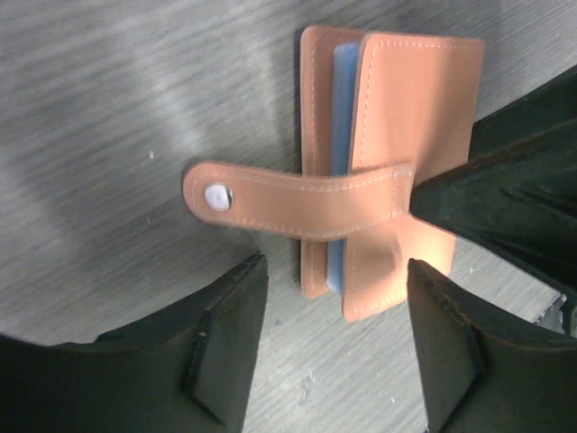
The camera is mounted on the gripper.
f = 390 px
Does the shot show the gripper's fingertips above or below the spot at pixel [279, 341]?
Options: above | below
above
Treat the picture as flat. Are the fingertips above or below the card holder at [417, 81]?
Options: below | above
below
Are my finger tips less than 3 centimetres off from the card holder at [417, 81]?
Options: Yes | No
No
